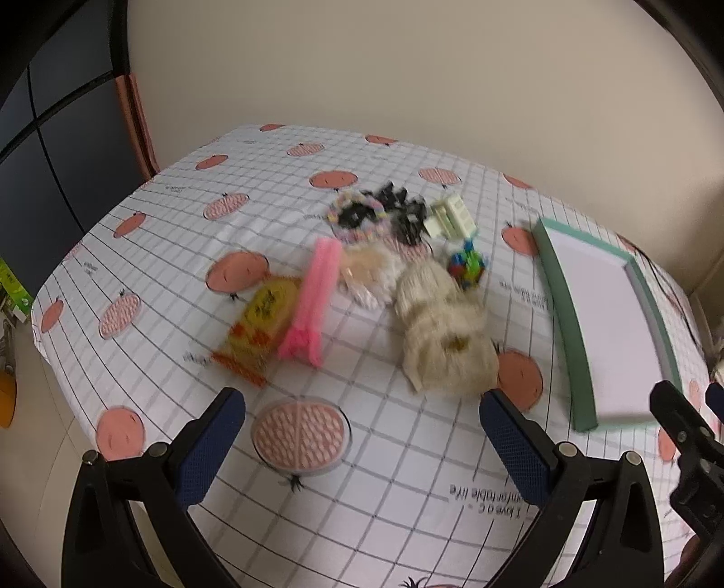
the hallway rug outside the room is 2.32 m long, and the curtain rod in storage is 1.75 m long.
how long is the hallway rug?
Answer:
2.32 m
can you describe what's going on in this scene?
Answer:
a pair of dark gripper fingers reaches in over a table covered with a white grid-patterned cloth with fruit prints. a handful of small items sit in the middle, including a long pink one, a yellowish packet and a crumpled cream bundle. there's a green and white rectangular item on the right and a plain beige wall behind.
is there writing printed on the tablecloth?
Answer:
yes, there are little bits of text printed on it.
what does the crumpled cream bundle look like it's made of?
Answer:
some kind of soft fabric
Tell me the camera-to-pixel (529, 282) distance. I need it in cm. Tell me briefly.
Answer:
About 27.9 centimetres.
